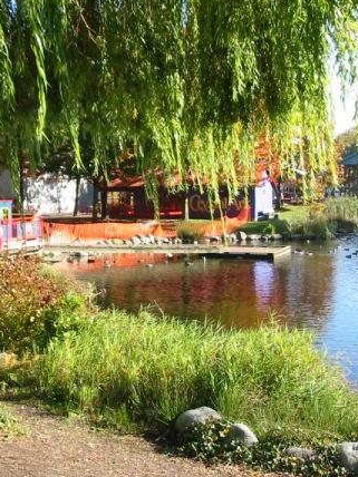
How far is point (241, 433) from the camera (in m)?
7.598
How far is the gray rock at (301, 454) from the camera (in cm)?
734.8
